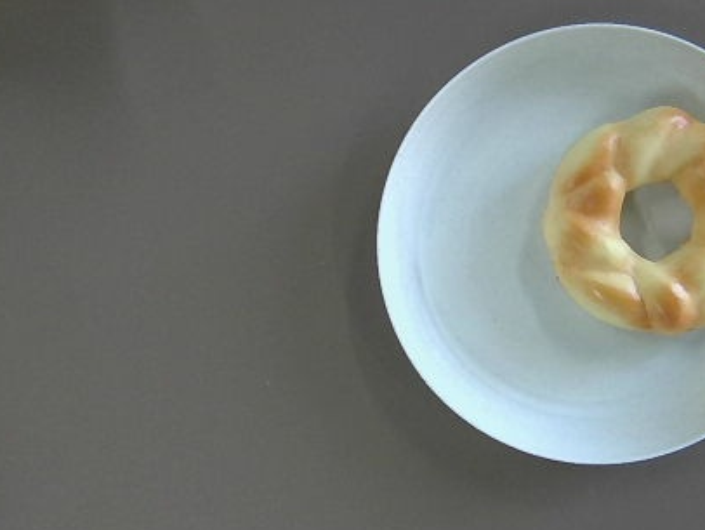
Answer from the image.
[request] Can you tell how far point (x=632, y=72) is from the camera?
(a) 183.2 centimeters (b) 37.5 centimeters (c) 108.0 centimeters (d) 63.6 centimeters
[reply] (b) 37.5 centimeters
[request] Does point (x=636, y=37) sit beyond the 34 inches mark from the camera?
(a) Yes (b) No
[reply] (b) No
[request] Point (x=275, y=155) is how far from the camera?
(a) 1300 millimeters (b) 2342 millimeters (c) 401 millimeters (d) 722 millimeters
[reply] (c) 401 millimeters
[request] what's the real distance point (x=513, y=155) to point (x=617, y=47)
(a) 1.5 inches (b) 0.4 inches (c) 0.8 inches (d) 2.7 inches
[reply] (d) 2.7 inches
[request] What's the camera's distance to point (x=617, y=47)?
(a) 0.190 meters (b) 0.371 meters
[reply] (b) 0.371 meters
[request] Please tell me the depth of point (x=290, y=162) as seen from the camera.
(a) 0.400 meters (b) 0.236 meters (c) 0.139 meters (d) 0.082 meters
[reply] (a) 0.400 meters
